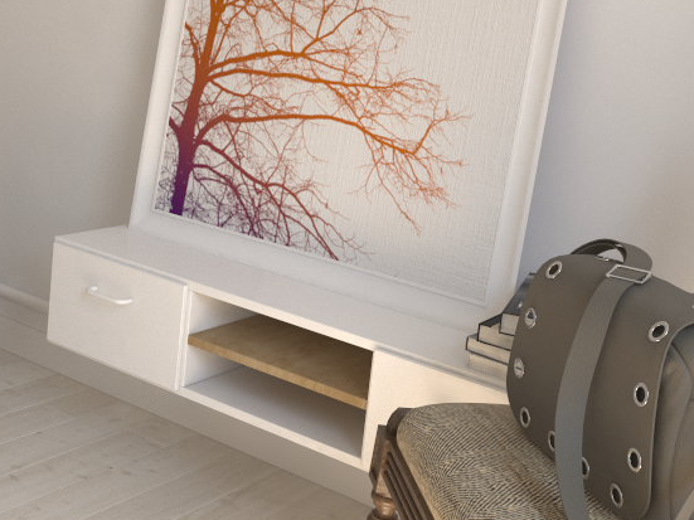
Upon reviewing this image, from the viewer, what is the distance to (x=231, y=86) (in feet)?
6.91

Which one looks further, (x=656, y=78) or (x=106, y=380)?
(x=106, y=380)

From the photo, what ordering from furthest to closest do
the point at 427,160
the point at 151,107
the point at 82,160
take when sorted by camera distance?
the point at 82,160 > the point at 151,107 > the point at 427,160

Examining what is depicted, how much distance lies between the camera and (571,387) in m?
1.16

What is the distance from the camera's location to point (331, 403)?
200cm

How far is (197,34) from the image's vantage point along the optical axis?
7.05ft

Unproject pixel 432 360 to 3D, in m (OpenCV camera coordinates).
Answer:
(0.13, 0.15, 1.68)

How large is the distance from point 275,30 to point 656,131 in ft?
2.37

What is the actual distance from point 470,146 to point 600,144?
21cm

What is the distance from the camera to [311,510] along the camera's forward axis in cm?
215

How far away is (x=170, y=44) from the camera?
219 centimetres

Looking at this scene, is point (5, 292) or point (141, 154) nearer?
point (141, 154)

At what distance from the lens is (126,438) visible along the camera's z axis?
236 centimetres

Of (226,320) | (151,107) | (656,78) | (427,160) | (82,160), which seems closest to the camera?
(656,78)

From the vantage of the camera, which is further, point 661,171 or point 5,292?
point 5,292

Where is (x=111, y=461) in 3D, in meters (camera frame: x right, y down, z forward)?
(-0.47, 0.39, 2.26)

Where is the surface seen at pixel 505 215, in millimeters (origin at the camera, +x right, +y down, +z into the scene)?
(256, -72, 1796)

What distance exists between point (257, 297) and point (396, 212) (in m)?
0.28

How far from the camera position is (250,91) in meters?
2.08

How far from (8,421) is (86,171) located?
57cm

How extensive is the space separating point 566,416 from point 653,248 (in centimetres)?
72

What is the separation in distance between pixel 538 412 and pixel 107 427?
135 cm

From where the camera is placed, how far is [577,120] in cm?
184
